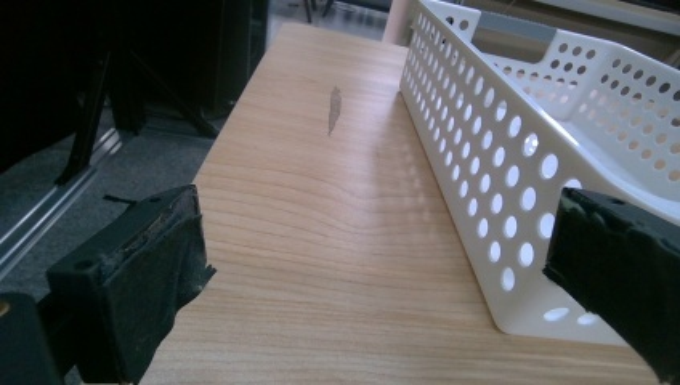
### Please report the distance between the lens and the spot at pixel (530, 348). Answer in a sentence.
The z-distance from the camera to the spot at pixel (530, 348) is 14.5 centimeters.

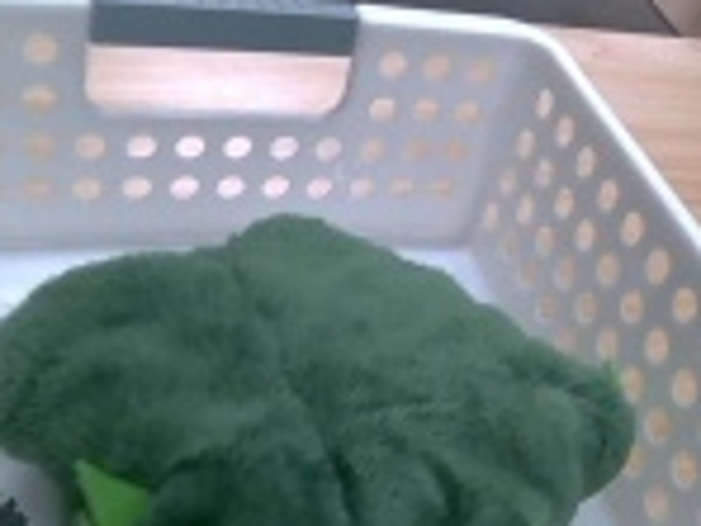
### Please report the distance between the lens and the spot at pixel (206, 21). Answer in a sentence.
The z-distance from the camera to the spot at pixel (206, 21) is 29.4 centimeters.

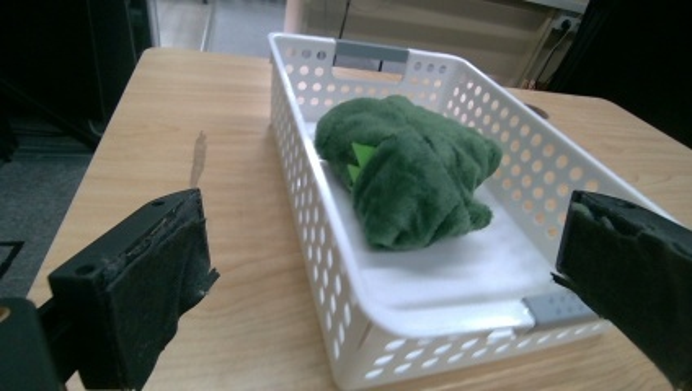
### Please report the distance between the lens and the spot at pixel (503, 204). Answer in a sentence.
The z-distance from the camera to the spot at pixel (503, 204) is 32.1 centimeters.

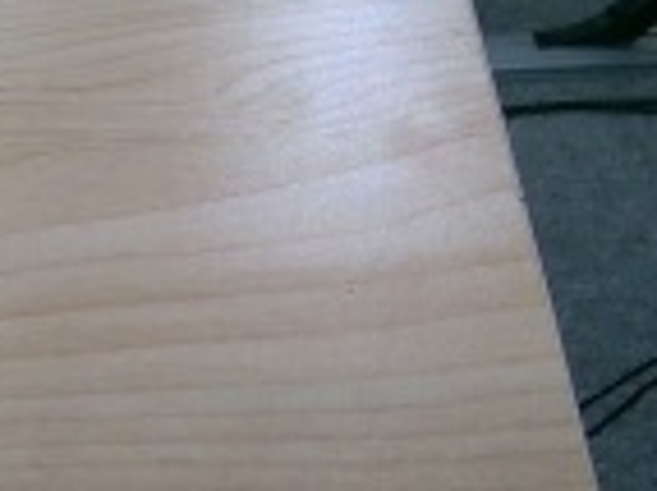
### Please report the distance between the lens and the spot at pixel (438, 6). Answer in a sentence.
The z-distance from the camera to the spot at pixel (438, 6) is 22.9 centimeters.

